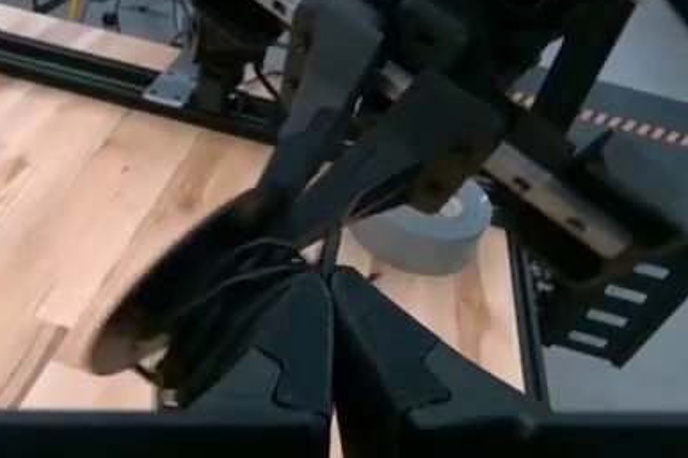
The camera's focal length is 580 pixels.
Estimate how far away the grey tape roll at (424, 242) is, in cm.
58.0
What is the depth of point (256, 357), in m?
0.070
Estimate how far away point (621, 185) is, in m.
0.156
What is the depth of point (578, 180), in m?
0.166
